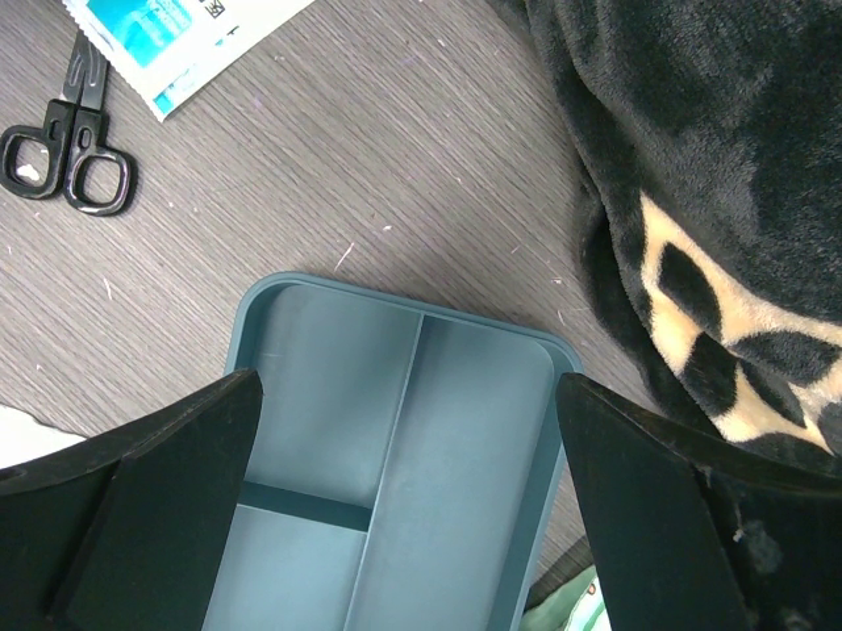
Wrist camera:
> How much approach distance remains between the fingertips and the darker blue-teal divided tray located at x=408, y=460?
3.0 cm.
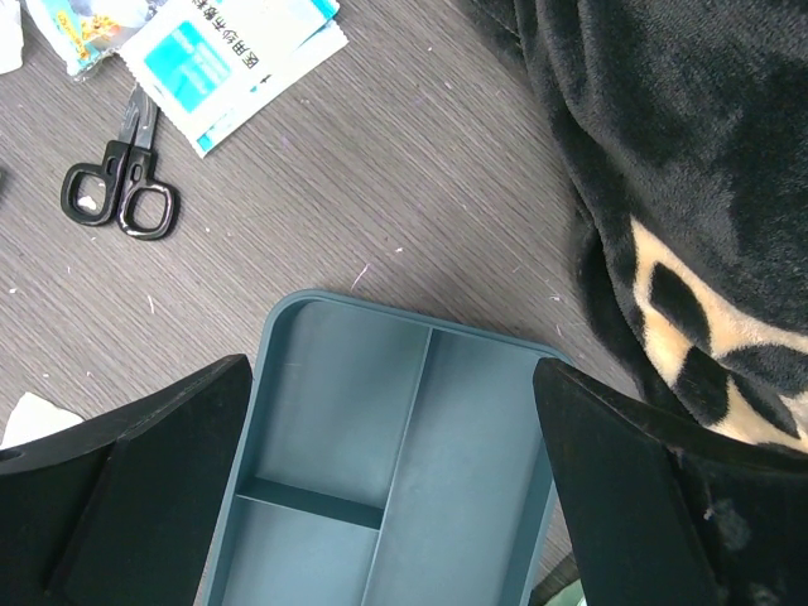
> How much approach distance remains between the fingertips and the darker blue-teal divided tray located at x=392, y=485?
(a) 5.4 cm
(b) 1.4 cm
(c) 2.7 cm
(b)
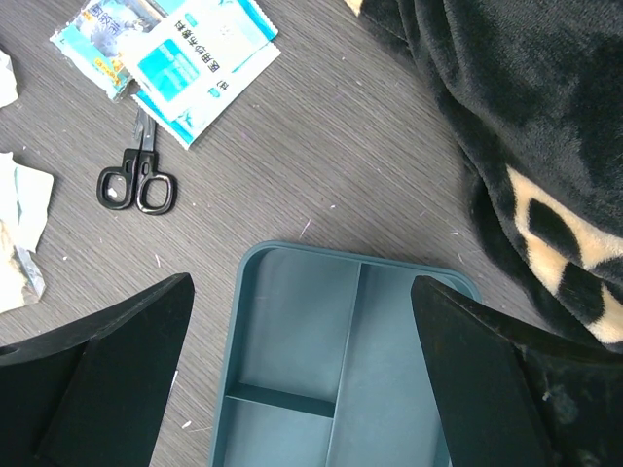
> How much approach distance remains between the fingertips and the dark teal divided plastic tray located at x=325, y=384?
1.2 cm.
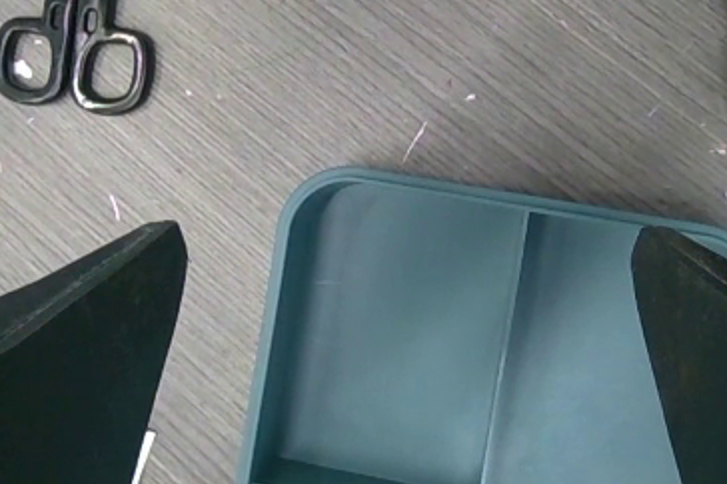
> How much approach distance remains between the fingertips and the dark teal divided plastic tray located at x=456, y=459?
1.0 cm.
